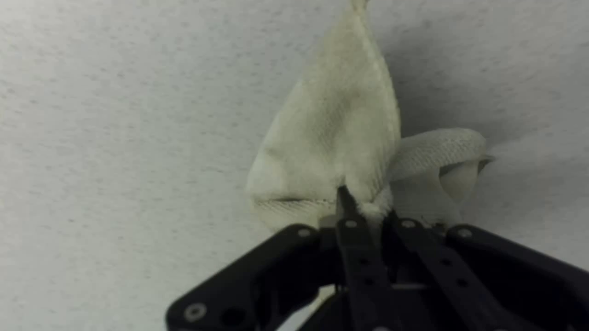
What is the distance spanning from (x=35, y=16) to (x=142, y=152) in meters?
0.09

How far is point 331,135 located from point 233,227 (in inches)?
4.67

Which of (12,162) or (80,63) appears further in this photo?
(12,162)

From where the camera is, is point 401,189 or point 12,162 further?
point 12,162

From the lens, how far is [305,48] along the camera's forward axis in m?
0.20

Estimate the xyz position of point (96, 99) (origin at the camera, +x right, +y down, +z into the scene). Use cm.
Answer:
(-12.2, -4.1, 20.6)

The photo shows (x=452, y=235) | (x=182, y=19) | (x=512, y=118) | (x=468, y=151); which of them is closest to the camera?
(x=452, y=235)

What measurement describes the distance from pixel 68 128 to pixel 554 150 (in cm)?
31.5

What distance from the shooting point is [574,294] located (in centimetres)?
9.1

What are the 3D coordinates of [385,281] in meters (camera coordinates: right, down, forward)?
(0.024, 0.031, 0.090)

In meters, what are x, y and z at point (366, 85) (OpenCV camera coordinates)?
(0.031, -0.036, 0.149)

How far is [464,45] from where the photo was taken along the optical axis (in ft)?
0.65

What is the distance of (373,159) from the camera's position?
148 millimetres

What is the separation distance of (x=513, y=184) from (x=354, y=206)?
15.3cm

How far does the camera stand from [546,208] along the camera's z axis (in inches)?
9.51

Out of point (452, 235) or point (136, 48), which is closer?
point (452, 235)

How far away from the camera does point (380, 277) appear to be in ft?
0.30

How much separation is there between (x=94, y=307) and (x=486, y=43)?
1.103ft

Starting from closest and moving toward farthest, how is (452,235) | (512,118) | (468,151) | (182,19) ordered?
(452,235), (468,151), (182,19), (512,118)

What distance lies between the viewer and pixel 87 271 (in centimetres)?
25.6

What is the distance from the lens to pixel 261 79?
20.3 centimetres

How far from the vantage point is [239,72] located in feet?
0.66

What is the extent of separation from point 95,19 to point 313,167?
5.83 inches
